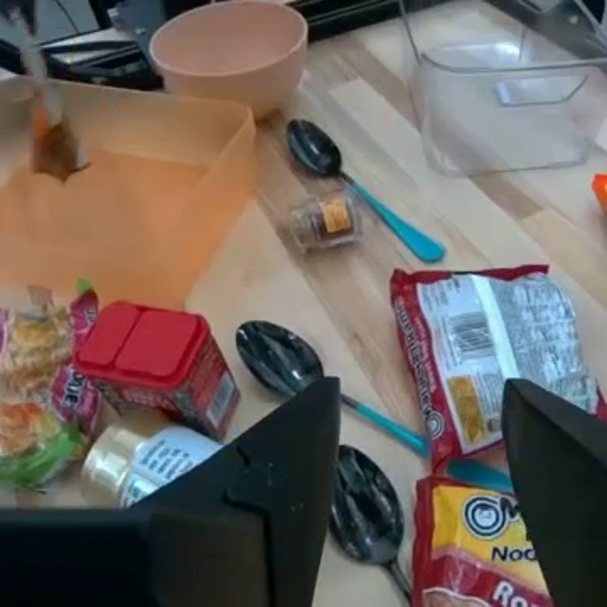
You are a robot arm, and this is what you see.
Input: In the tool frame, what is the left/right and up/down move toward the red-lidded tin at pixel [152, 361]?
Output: left 4.9 inches / down 2.8 inches
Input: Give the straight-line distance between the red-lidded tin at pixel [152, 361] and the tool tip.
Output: approx. 8.4 inches
